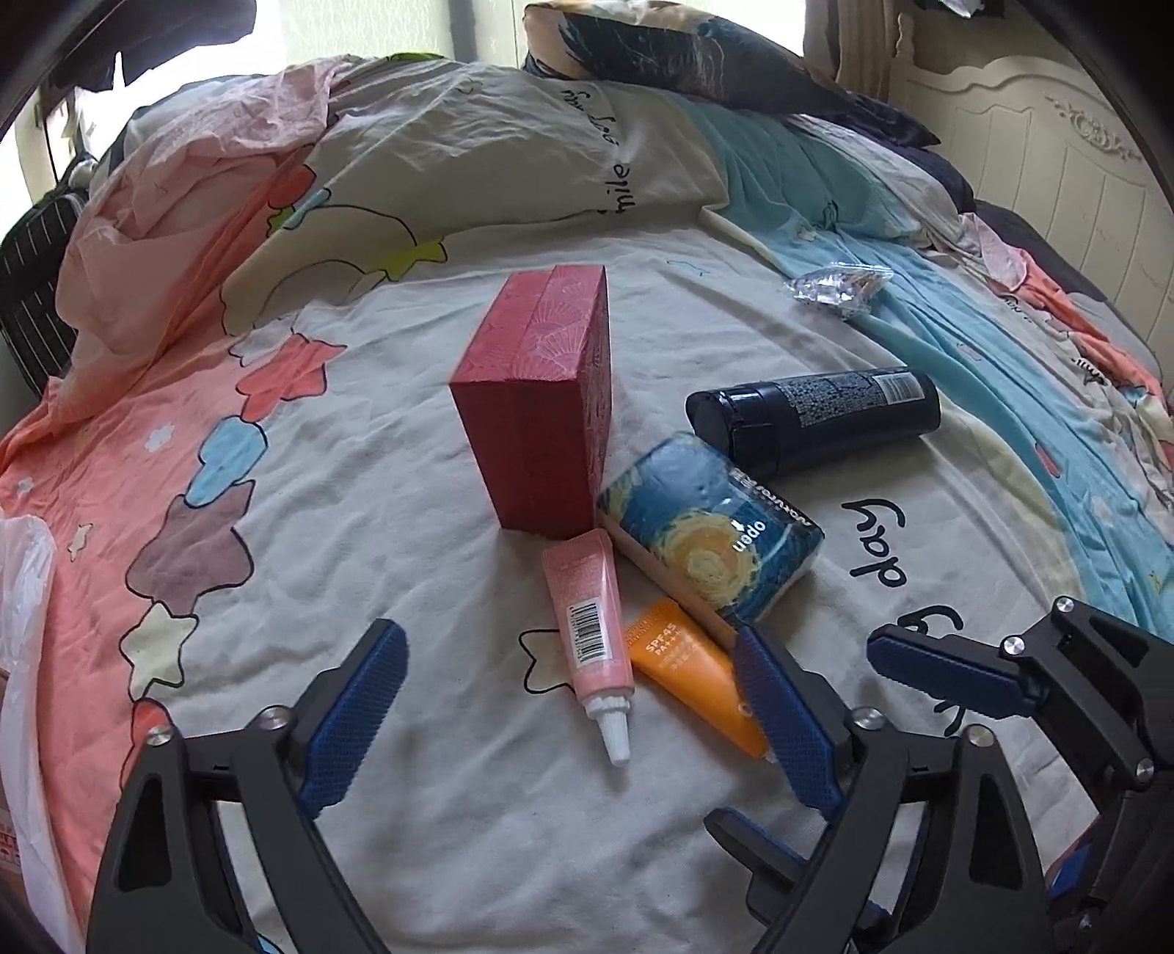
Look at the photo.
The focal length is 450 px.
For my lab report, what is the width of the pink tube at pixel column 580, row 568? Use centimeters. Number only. 1.7
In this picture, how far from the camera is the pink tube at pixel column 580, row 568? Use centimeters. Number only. 14.1
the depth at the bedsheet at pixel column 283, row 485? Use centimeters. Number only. 17.5
